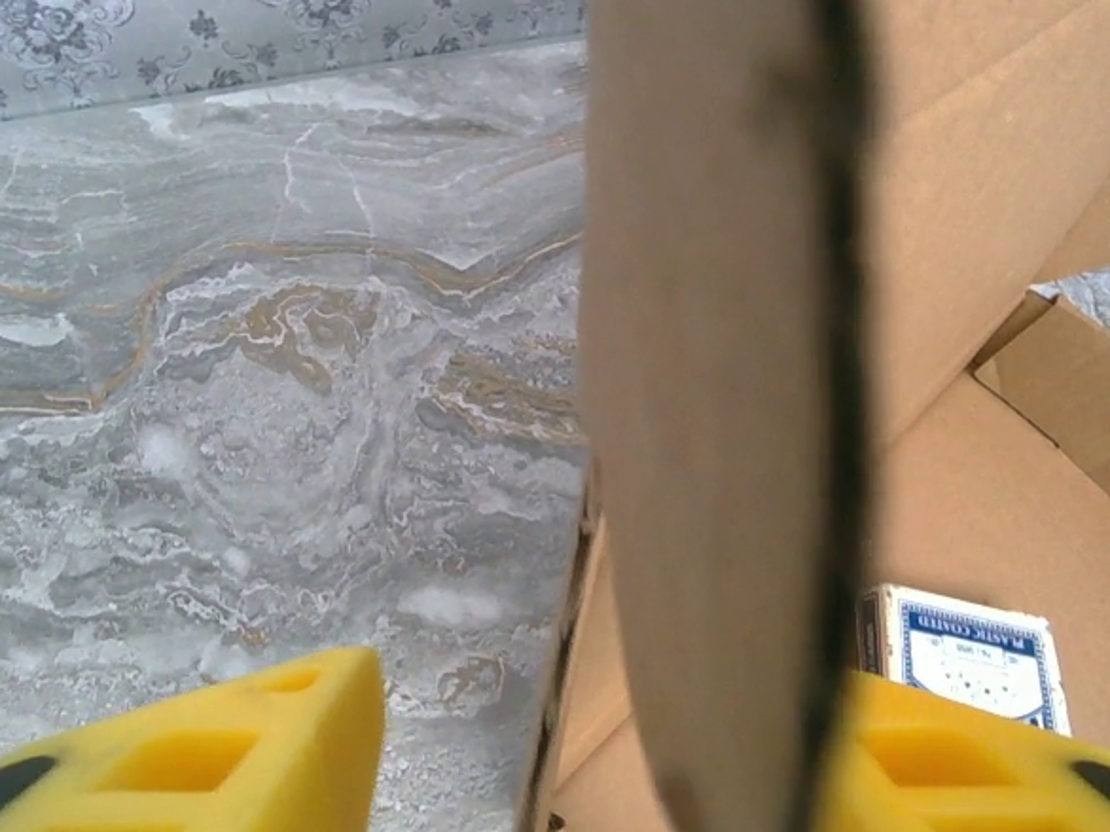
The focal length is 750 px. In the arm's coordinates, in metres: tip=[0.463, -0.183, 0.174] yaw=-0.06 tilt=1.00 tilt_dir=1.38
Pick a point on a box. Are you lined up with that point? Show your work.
Box: at (985, 658)
Where the gripper would land if lowered straight down: (462, 783)
Offset right in the image ~ 0.177 m
Offset up in the image ~ 0.039 m
Image right, in the arm's axes = (cos(yaw), sin(yaw)) = (cos(-0.06), sin(-0.06)) = (0.998, -0.060)
Image up, in the arm's axes = (-sin(yaw), cos(yaw)) = (0.060, 0.998)
Move = offset right * image right + offset up * image up = 0.177 * (0.998, -0.060) + 0.039 * (0.060, 0.998) = (0.179, 0.028) m
Goal = tip + move = (0.463, -0.183) + (0.179, 0.028) = (0.642, -0.155) m
Distance to move = sqrt(0.179**2 + 0.028**2) = 0.181 m
Lined up (within 0.02 m)? 0.181 >= 0.02, so no
